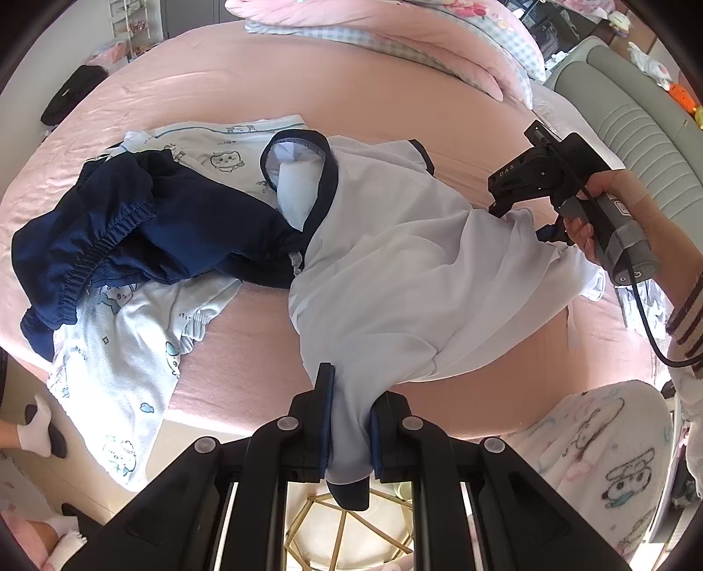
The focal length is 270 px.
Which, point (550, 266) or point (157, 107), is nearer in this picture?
point (550, 266)

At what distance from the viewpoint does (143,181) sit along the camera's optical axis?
0.15 m

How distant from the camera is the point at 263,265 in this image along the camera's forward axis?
0.21 m

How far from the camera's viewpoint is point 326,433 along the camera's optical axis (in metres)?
0.08

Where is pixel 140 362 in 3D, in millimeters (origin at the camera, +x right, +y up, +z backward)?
(-153, -46, -153)

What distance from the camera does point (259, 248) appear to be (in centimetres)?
20.3

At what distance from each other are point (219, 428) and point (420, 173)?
0.28 m

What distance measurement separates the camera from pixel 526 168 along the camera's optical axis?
185mm

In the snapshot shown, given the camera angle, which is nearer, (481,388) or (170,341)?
(170,341)

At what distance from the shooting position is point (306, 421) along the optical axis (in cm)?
8.2

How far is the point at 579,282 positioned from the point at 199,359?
389 mm

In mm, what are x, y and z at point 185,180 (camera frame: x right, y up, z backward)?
(-132, 96, -175)

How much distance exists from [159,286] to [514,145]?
2.096 feet

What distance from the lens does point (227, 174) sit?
9.61 inches

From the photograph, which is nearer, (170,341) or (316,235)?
(170,341)

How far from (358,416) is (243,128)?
0.34m

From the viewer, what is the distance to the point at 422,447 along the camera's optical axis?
0.07m
